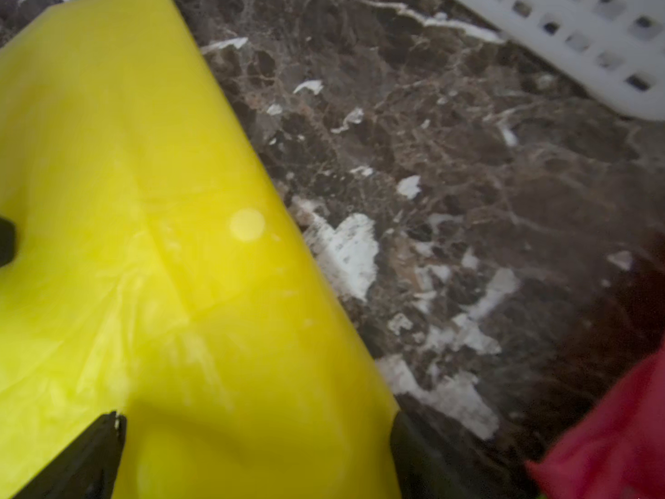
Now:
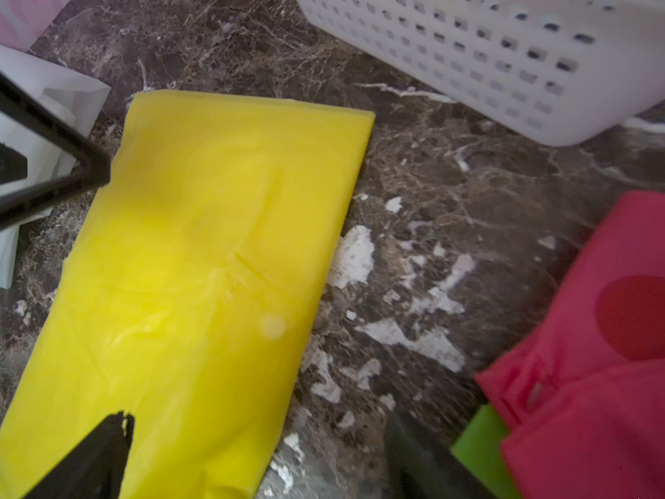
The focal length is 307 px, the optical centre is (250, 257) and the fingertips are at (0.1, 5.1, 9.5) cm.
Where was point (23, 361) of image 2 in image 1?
out of view
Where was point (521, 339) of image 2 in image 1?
[587, 406]
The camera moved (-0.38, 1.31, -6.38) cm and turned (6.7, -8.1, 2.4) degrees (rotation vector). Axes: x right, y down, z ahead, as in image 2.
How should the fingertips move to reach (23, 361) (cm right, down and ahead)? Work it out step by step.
Match in image 1: out of view, so can't triangulate
Depth by eye ≈ 24.2 cm
Right of the camera ≈ -17.9 cm
Down from the camera ≈ 7.7 cm
From the fingertips = (right, down, depth) − fingertips = (-17.9, 7.7, 24.2) − (0.1, 5.1, 9.5) = (-18.0, 2.6, 14.7) cm
Between the fingers? no
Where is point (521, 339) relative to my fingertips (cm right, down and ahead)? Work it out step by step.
Match in image 1: (587, 406)
Lens distortion: small
Without the rotation = (587, 406) rotated by (-6.7, 8.1, -2.4) degrees = (744, 471)
Disparity in x = 744 − 521 = 223 px
Pixels from centre = 744 − 250 = 494 px
Depth = (focal length × move right − pixels from centre × move ahead) / disparity = (307 × (-0.38) − 494 × (-6.38)) / 223 = (-116.66 − (-3151.72)) / 223 = 3035.06 / 223 = 13.6 cm
Right of the camera ≈ 12.0 cm
Down from the camera ≈ 3.4 cm
From the fingertips = (right, down, depth) − fingertips = (12.0, 3.4, 13.6) − (0.1, 5.1, 9.5) = (11.9, -1.7, 4.1) cm
Between the fingers? no
